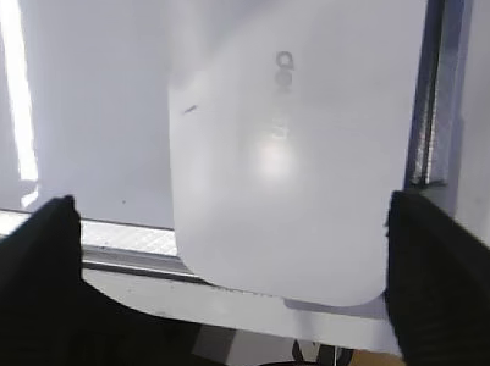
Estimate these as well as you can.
distance from fingertips to the eraser at (307, 56)? Tell me briefly. The eraser at (307, 56) is located 4.5 cm from the end effector's fingertips.
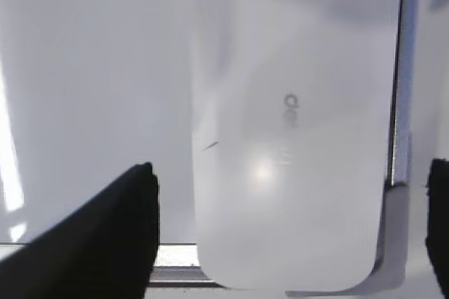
distance from fingertips to the eraser at (292, 86)? Tell me briefly. The eraser at (292, 86) is located 3.2 cm from the end effector's fingertips.
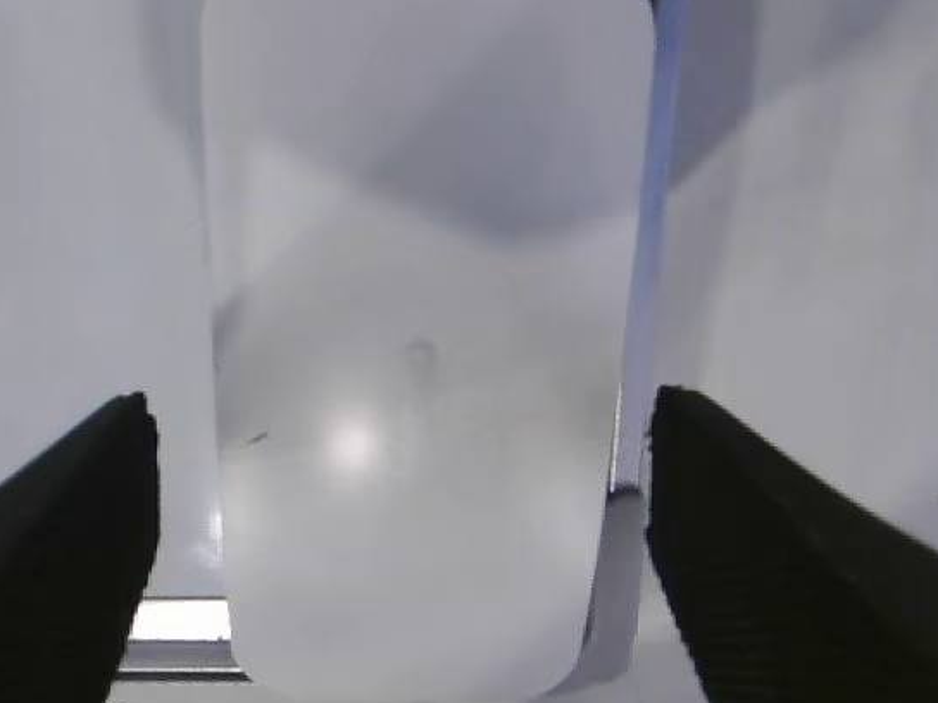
distance from fingertips to the eraser at (423, 302)? Tell me briefly. The eraser at (423, 302) is located 2.1 cm from the end effector's fingertips.
